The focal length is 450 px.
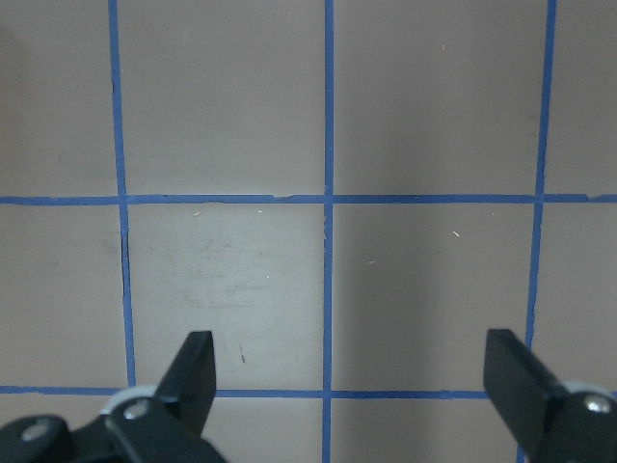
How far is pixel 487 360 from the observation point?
0.143m

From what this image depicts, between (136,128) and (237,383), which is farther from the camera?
(237,383)

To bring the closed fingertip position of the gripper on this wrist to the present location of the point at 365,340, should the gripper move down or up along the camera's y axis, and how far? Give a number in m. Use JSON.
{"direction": "down", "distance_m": 0.093}

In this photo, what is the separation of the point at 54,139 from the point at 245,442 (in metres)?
0.429

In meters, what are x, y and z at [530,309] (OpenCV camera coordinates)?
(0.253, 0.093, 0.532)

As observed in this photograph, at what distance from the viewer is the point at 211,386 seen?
141 mm

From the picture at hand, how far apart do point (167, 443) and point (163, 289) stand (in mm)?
482

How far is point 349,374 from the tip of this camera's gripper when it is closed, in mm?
413

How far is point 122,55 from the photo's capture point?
19.87 inches

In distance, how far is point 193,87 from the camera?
50.8 cm

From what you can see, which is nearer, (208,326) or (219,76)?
(219,76)

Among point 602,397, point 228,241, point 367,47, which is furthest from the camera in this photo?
point 228,241

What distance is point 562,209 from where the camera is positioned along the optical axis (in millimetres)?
516

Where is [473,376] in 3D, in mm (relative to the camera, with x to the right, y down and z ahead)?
(190, 177, 545)

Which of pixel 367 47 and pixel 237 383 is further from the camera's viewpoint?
pixel 237 383

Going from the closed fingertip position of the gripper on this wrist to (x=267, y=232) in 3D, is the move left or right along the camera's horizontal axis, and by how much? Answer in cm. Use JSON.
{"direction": "left", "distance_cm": 6.9}

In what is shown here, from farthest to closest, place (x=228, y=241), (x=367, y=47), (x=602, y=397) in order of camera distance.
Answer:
1. (x=228, y=241)
2. (x=367, y=47)
3. (x=602, y=397)

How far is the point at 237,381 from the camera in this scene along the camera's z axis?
0.553m

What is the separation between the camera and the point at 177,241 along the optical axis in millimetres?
532

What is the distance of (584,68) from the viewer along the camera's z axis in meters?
0.495

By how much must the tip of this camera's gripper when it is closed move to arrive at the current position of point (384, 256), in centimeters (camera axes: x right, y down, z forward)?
(6.8, -0.8, 36.9)

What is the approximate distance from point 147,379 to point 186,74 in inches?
14.47

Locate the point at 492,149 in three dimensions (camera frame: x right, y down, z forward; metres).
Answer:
(0.198, -0.092, 0.509)

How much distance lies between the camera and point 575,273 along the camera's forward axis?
526 mm

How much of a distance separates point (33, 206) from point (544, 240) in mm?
599

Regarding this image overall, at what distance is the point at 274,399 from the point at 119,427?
49.1cm

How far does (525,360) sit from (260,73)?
453 millimetres
